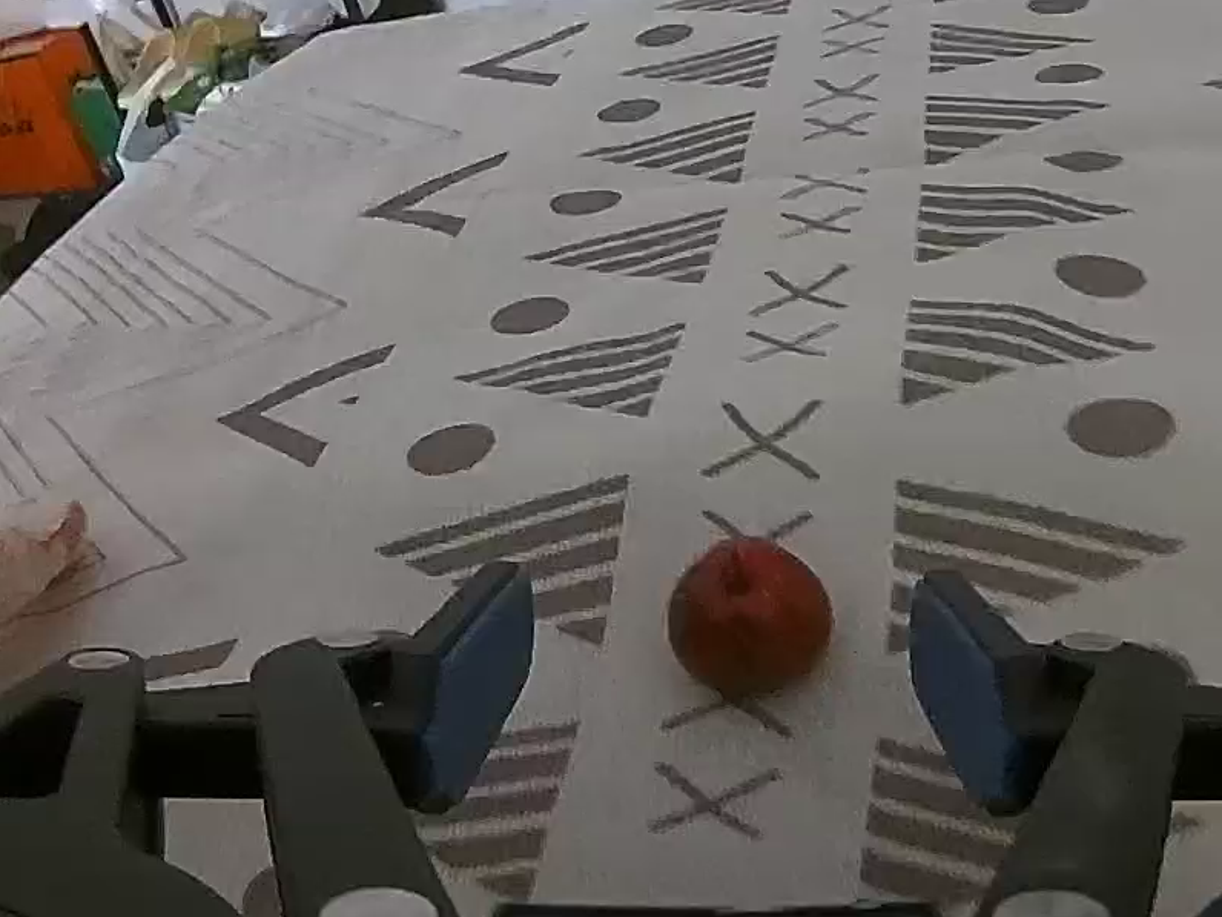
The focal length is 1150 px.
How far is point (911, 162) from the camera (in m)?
0.28
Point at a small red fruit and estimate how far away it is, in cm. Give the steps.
Position in the image: (748, 618)
Opposite edges: (691, 563), (806, 678)
Span in the image = √((806 − 691)² + (678 − 563)²) = 163 px
True span ≈ 2.5 cm
Distance from the camera = focal length × true span / span in the image = 1150 × 2.5 / 163 = 17.6 cm
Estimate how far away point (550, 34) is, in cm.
39.2
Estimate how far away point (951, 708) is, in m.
0.10
